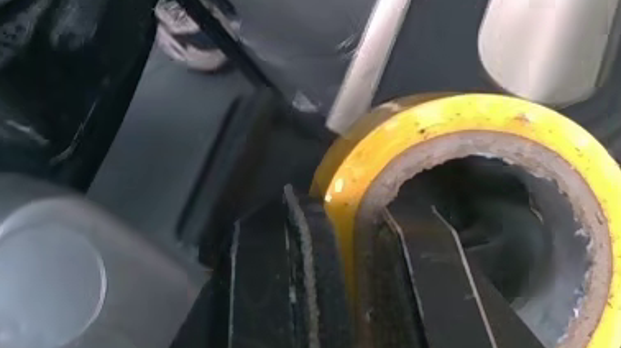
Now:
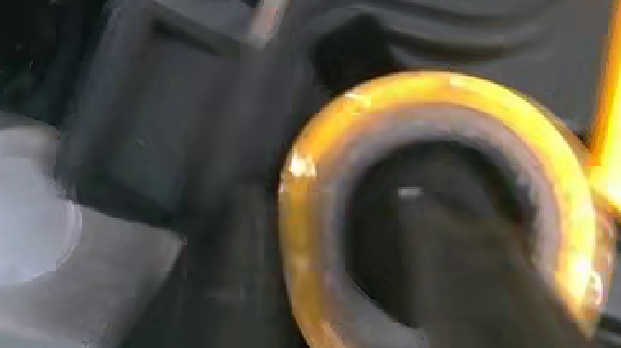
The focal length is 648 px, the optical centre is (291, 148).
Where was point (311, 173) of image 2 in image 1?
moved
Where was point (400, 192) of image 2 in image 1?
moved
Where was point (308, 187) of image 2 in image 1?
moved
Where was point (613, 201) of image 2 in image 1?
out of view
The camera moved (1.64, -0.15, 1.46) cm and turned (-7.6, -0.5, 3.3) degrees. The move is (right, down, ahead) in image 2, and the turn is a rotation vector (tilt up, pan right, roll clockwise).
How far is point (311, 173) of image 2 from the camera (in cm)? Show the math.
In image 1: it moved, so can't triangulate
Depth by eye ≈ 9.0 cm
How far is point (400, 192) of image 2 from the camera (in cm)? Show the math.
In image 1: it moved, so can't triangulate
Depth by eye ≈ 9.0 cm
